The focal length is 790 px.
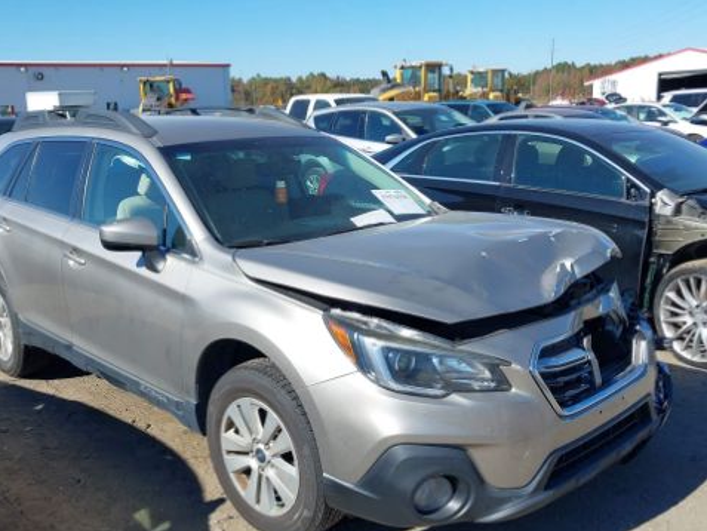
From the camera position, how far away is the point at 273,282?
3.25 metres

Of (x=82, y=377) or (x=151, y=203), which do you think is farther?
(x=82, y=377)

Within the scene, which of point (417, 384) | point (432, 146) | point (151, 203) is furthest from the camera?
point (432, 146)

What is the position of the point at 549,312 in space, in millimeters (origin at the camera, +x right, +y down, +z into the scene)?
(787, 189, 3218)

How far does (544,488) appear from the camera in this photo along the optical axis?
3006mm

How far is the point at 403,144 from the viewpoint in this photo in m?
7.49

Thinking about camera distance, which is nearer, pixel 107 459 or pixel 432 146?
pixel 107 459

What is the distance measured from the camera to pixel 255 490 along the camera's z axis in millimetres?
3391

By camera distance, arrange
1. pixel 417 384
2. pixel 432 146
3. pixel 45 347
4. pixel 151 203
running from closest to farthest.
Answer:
1. pixel 417 384
2. pixel 151 203
3. pixel 45 347
4. pixel 432 146

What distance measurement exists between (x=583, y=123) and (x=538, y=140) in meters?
0.43

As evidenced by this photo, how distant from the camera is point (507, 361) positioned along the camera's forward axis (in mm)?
2953

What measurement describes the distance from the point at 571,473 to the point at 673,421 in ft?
5.64

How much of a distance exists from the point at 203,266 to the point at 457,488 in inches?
57.3

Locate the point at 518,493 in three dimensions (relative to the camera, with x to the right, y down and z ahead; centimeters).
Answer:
(61, 85, 295)

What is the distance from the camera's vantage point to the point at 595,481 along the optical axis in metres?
3.87

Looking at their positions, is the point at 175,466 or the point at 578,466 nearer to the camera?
the point at 578,466

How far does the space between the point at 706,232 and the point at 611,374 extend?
2.35 meters

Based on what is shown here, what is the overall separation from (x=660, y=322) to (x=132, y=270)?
3.63 metres

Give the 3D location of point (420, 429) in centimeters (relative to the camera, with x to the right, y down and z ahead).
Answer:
(24, 59, 284)

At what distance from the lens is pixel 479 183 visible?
21.5 feet

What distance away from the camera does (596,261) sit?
361cm

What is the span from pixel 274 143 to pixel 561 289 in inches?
74.7

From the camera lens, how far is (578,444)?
3094mm
